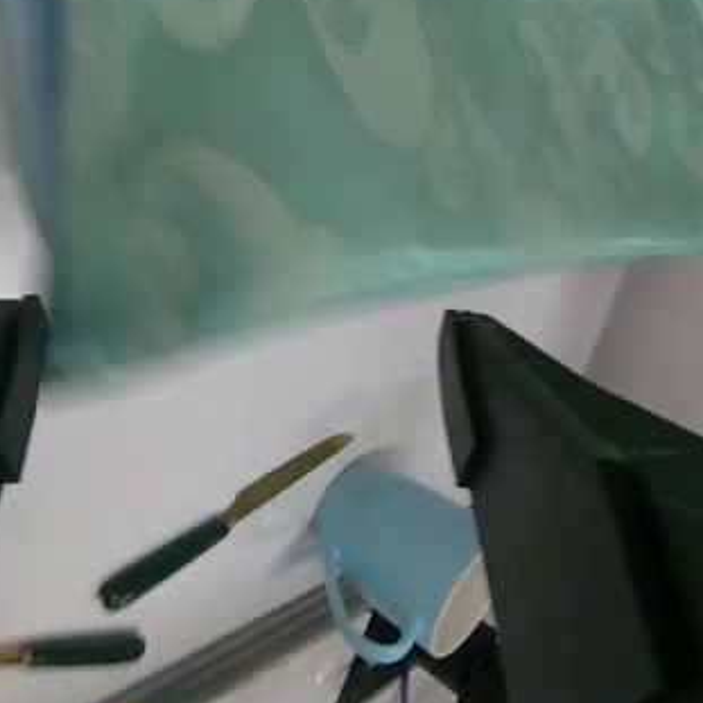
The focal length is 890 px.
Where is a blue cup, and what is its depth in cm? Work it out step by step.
Position in the image: (394, 536)
Opposite edges: (381, 468), (420, 645)
Size in the image = √((420 - 381)² + (645 - 468)²) = 181 px
Actual size ≈ 10.5 cm
Depth = focal length · actual size / size in the image = 890 · 10.5 / 181 = 51.6 cm
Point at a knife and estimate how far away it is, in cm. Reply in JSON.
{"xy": [177, 552], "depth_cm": 45.0}
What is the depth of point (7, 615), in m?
0.379
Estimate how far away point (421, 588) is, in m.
0.503
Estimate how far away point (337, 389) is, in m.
0.522
